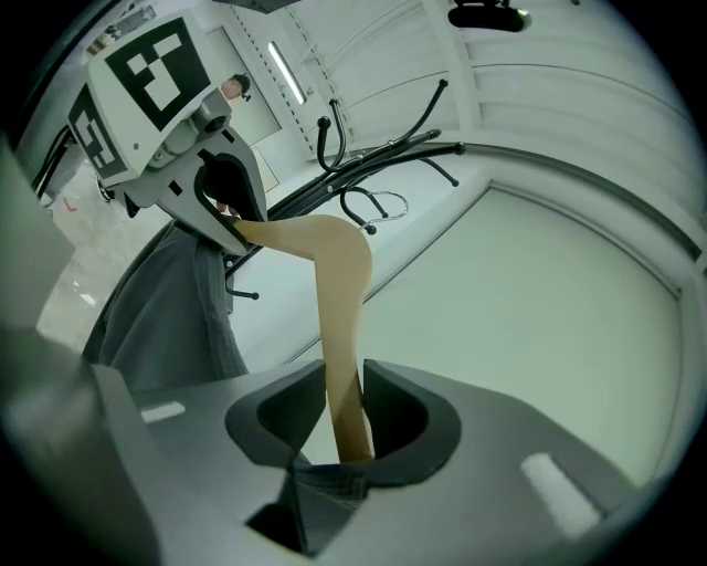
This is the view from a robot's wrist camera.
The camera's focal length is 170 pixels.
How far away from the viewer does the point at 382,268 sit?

approximately 28.6 in

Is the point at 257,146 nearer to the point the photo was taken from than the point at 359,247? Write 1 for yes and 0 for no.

0

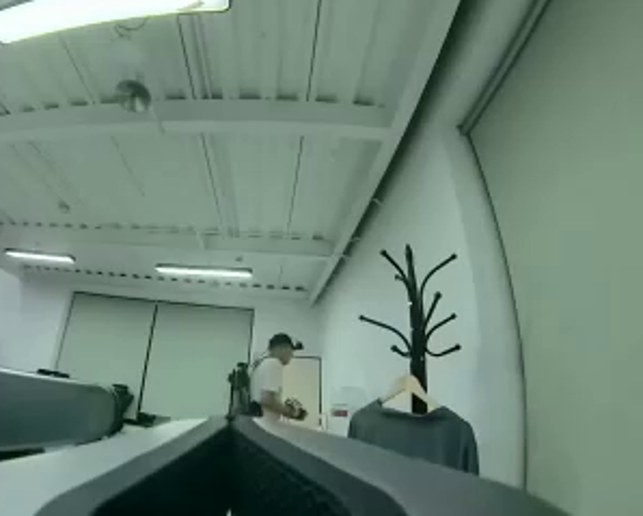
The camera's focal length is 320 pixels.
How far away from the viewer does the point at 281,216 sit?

approximately 134.2 in

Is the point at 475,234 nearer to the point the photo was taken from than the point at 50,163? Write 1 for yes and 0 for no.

1

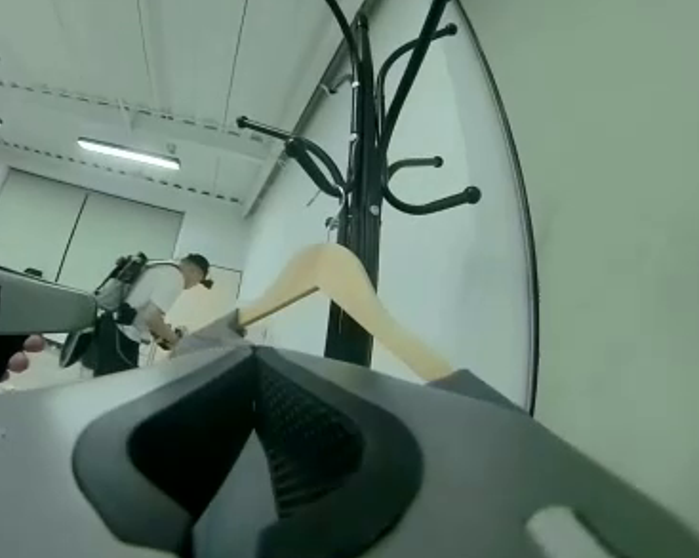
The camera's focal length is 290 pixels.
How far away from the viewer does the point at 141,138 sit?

approximately 95.7 in

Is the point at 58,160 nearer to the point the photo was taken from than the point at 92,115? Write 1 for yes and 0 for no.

0

